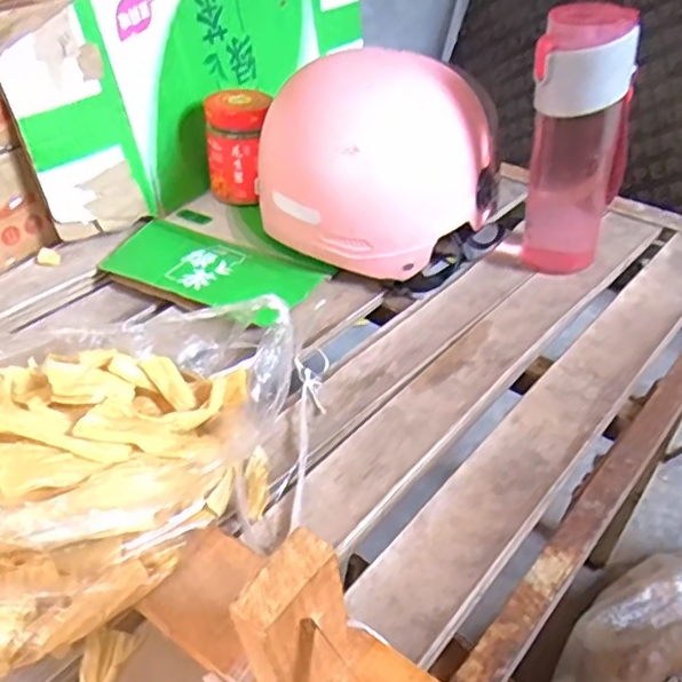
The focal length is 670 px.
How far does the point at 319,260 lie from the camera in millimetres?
615

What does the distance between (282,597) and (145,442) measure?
146 mm

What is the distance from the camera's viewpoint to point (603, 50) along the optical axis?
1.714 ft

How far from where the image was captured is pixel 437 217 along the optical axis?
1.962 ft

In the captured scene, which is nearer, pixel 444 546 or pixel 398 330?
pixel 444 546

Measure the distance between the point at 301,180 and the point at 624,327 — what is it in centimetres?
30.6

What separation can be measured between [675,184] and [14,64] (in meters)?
1.152

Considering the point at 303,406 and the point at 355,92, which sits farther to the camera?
the point at 355,92

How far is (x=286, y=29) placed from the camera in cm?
83.0

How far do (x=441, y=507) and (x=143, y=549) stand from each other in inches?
7.22

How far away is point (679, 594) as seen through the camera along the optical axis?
693mm

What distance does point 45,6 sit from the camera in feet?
1.858

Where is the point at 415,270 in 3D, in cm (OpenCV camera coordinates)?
(6.9, -6.4, 61.2)

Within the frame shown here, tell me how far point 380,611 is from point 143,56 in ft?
1.811

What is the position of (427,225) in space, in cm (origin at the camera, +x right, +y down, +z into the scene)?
(7.7, -10.3, 59.6)

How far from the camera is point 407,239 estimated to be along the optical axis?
23.34 inches

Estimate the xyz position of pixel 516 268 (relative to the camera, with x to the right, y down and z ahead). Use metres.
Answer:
(0.170, -0.070, 0.647)

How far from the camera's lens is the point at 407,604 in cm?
37.7

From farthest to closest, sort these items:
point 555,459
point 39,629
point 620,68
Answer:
point 620,68, point 555,459, point 39,629

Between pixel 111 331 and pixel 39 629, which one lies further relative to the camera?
pixel 111 331

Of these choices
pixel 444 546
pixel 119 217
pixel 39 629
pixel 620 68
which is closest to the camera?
pixel 39 629

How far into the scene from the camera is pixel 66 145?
60.5cm

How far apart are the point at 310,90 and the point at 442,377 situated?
261mm
